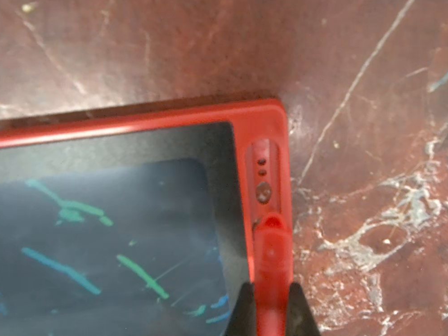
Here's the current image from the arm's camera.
(1) Camera-to-point at <439, 54> range? I need it in cm. Digits only.
Solution: 7.5
(2) Camera distance of the red writing tablet seen at <68, 132>? I need it in cm. Digits only.
Solution: 8.2
(3) Using depth, how far is the point at <439, 54> from the red writing tablet seen at <68, 132>? I need it in cm. Digits only.
Solution: 10.2
(4) Find the real distance, not the image one, between the point at <207, 152> and the point at <392, 187>. I need it in cm. Digits only.
Solution: 6.8
(5) So how far away from us is the point at <91, 206> in this picture? I need it in cm. Digits only.
Solution: 9.6
